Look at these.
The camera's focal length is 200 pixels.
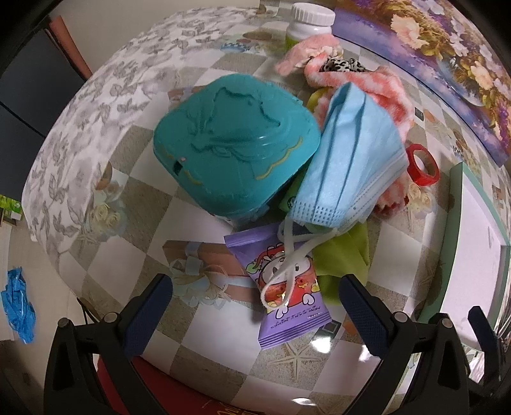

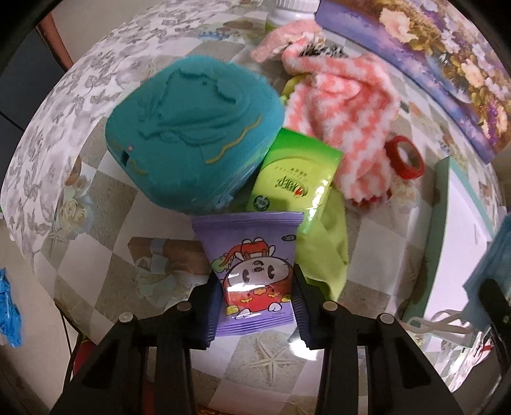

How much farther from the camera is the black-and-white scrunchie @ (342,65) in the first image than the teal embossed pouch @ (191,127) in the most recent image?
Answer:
6.6 cm
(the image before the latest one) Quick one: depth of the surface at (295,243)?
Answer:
12.5 cm
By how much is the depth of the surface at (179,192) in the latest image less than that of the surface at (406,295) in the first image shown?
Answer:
7.8 cm
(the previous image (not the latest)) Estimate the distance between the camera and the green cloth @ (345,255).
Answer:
13.7 cm
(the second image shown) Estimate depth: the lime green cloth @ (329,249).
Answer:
13.5 cm
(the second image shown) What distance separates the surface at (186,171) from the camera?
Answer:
7.2 cm
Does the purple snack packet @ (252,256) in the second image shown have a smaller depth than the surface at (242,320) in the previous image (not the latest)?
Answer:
Yep
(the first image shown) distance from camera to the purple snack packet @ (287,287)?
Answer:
11.6 cm
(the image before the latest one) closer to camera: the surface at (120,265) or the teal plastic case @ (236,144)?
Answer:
The teal plastic case @ (236,144)
